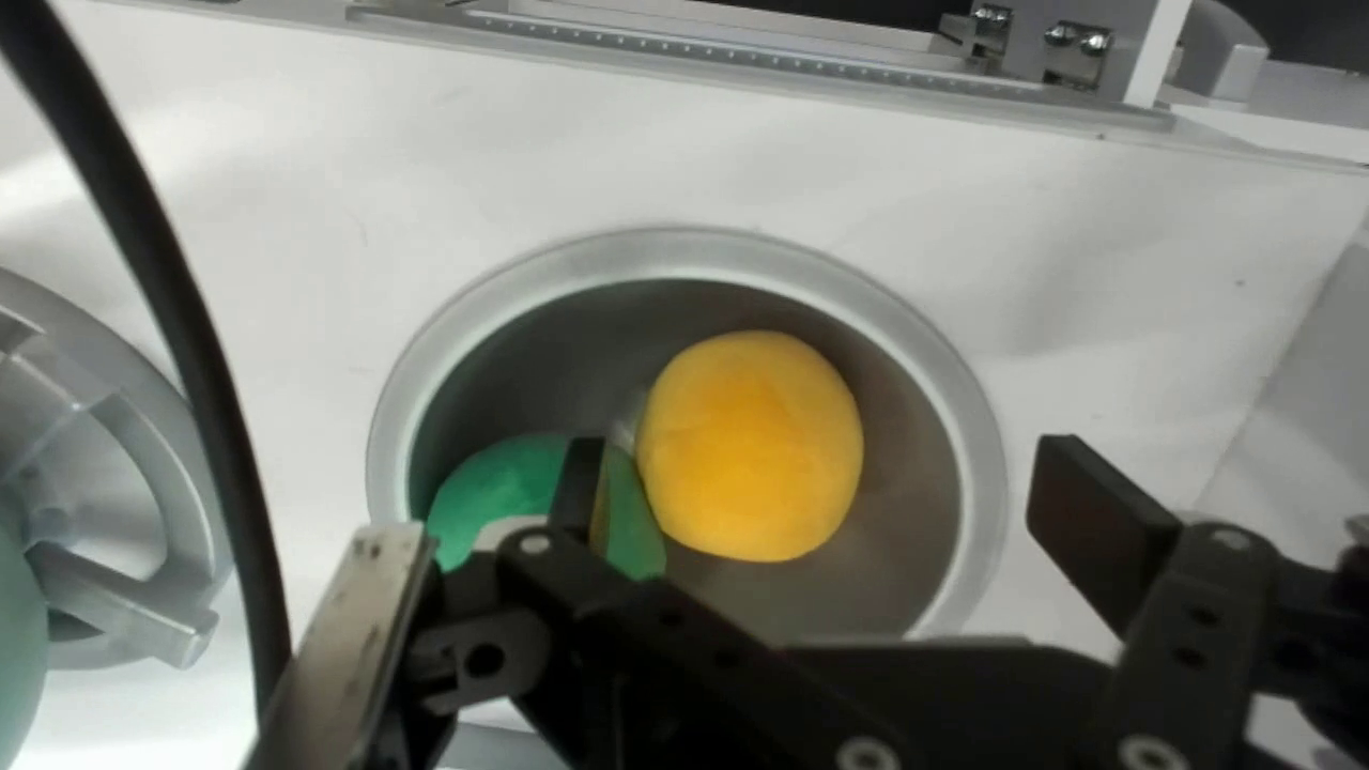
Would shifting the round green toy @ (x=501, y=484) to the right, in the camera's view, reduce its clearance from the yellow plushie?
Yes.
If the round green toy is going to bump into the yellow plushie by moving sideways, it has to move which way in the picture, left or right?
Right.
